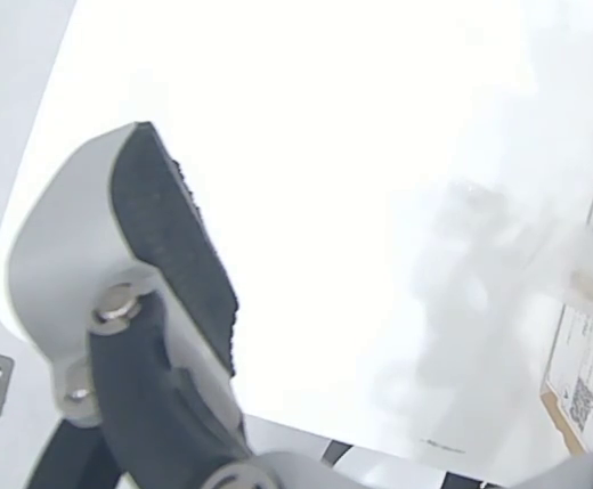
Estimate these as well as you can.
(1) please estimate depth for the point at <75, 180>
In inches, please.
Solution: The camera is 4.2 inches from the point at <75, 180>.
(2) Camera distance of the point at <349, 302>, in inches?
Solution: Roughly 17.0 inches from the viewpoint.
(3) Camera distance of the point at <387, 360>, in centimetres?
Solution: Close to 43.5 centimetres.
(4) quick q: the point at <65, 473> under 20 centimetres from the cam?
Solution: yes
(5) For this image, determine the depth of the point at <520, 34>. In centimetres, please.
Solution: Somewhere near 36.7 centimetres.
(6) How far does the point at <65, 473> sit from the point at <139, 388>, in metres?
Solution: About 0.021 metres.
